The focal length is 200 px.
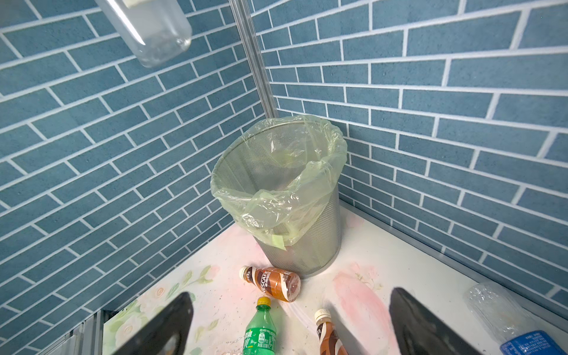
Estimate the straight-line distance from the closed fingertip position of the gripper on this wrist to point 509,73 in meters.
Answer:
0.36

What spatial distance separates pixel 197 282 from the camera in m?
0.57

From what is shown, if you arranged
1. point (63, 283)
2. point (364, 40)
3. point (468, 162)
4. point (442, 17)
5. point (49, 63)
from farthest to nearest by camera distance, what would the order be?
point (63, 283) > point (49, 63) > point (364, 40) > point (468, 162) > point (442, 17)

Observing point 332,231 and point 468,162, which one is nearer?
point 468,162

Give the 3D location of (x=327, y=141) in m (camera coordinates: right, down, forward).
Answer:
(0.082, -0.088, 0.426)

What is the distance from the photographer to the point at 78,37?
39.4 cm

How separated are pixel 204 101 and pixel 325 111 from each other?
34.6 cm

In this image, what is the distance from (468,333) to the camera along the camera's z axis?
1.155ft

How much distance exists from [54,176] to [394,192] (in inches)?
30.35

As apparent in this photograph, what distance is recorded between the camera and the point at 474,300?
38.0 centimetres

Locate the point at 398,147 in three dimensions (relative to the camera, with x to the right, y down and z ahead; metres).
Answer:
(0.230, -0.076, 0.420)

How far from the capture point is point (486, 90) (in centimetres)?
27.3

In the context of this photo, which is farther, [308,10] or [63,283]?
[63,283]

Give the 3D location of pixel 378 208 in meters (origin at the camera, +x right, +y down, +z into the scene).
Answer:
(0.256, 0.060, 0.570)

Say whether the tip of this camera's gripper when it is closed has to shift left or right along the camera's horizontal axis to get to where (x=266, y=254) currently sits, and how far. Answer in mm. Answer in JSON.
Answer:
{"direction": "left", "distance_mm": 53}

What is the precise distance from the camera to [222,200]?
13.18 inches

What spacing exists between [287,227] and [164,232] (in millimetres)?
486

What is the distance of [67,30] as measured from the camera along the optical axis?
383mm

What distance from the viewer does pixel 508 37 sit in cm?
23.5

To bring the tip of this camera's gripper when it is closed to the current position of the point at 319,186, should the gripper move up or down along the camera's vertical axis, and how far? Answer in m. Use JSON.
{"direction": "up", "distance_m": 0.049}

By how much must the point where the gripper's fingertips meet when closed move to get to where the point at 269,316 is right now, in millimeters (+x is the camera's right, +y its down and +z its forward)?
(-40, 209, 331)

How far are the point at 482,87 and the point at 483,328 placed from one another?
380 millimetres

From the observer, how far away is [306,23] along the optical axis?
431 mm

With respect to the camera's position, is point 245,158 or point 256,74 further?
point 256,74

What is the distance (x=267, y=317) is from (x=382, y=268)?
28.0 cm

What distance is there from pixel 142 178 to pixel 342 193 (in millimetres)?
590

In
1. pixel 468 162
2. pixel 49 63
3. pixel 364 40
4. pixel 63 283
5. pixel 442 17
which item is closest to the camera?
pixel 442 17
